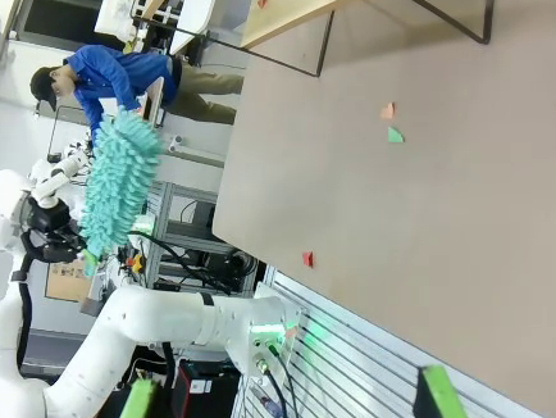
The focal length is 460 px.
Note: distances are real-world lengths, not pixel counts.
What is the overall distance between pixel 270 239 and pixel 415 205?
38.5 centimetres

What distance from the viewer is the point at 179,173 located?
11.566 ft

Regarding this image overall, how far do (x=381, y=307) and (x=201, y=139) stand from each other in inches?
133.92

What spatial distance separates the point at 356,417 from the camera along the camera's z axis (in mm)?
771

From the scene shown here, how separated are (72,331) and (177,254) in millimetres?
3959

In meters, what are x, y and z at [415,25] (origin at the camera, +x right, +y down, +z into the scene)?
(0.200, -0.272, 0.618)

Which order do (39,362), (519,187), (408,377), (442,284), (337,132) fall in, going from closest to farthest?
(519,187)
(442,284)
(408,377)
(337,132)
(39,362)

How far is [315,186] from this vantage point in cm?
78.8

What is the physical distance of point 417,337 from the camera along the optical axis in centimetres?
51.7

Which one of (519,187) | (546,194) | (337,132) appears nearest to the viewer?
(546,194)

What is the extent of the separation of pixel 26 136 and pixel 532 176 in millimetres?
6132

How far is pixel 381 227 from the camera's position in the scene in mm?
616

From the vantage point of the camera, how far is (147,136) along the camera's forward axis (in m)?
0.619

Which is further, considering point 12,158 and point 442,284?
point 12,158

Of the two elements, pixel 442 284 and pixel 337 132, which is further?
pixel 337 132

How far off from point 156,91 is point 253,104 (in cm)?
144.2

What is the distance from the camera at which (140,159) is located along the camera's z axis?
618 mm

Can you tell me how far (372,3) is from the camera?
0.727 metres

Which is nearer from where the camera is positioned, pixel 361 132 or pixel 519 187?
pixel 519 187

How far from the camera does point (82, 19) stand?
215.48 inches

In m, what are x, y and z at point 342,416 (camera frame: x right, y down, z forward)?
(0.126, 0.391, 0.806)

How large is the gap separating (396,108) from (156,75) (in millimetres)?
2082

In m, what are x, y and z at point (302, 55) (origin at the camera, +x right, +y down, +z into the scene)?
(0.052, -0.317, 0.915)
